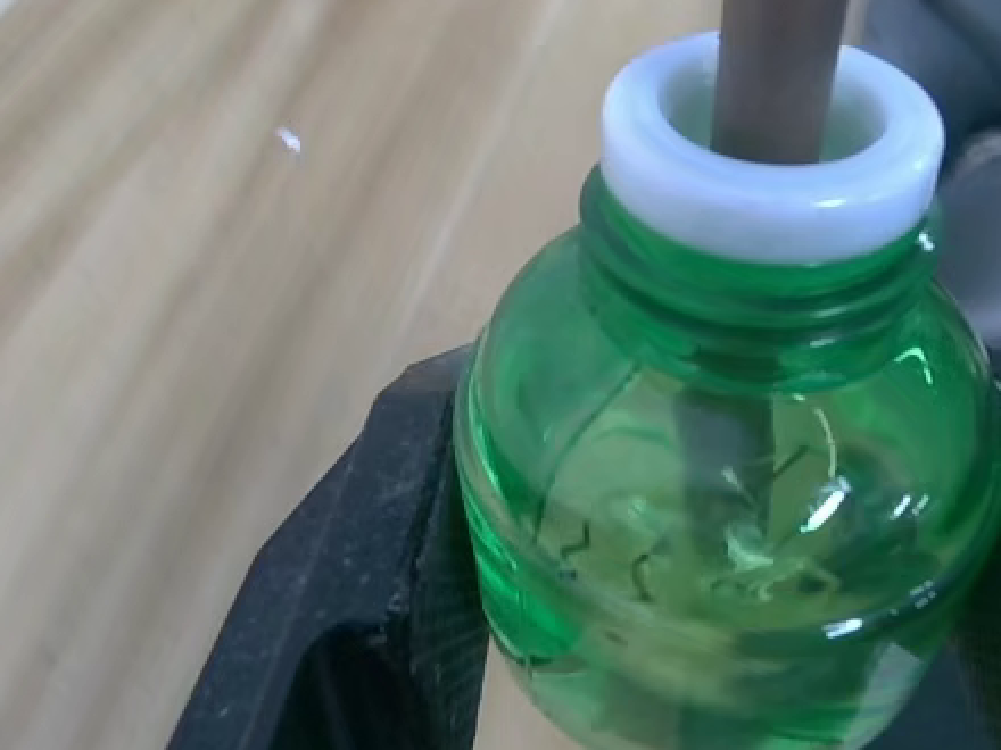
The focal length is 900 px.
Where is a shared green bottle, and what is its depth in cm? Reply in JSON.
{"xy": [735, 453], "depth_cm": 6.2}
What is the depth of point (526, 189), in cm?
26.3
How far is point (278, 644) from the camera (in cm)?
5.7
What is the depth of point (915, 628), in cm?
6.7
